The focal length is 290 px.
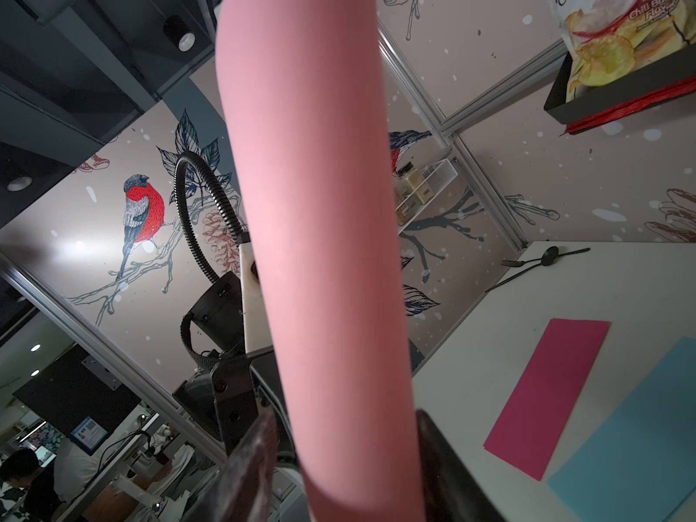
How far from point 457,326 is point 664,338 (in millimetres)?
457

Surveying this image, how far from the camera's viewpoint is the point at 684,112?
0.484 metres

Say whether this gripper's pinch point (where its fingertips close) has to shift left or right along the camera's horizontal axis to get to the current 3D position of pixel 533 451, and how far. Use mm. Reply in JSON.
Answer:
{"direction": "right", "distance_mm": 298}

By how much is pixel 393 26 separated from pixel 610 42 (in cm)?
55.5

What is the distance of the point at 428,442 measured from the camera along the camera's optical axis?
3.02 inches

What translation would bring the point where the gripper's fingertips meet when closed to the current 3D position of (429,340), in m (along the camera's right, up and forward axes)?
(0.250, -0.180, 0.832)

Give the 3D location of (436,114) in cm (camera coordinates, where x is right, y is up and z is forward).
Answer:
(25.2, 39.3, 84.8)

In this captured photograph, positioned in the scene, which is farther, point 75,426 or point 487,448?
point 75,426

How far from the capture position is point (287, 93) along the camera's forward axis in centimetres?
5.3

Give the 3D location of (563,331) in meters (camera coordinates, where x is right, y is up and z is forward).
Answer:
(0.434, -0.132, 0.606)

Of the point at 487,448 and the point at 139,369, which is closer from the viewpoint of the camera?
the point at 487,448

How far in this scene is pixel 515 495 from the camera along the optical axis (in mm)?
462

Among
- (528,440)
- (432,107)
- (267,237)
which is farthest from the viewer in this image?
(432,107)

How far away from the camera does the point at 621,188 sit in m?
0.633

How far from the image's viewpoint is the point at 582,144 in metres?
0.634

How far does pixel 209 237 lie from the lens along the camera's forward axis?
0.755m

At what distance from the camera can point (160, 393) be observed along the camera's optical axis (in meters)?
0.731

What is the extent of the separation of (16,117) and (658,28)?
11.271 ft

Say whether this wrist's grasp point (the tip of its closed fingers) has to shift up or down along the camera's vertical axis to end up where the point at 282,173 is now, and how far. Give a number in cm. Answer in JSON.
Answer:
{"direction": "up", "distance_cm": 6.6}

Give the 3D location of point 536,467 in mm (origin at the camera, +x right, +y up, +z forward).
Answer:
(294, -301, 471)

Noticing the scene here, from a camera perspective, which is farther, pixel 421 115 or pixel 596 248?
pixel 421 115

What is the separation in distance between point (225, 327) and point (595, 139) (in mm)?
760

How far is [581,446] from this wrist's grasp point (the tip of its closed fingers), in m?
0.536

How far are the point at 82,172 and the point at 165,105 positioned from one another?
0.245 meters

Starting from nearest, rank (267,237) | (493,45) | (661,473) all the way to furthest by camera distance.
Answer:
(267,237), (661,473), (493,45)

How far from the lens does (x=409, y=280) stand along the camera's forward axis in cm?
90.3

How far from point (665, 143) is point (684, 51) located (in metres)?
0.314
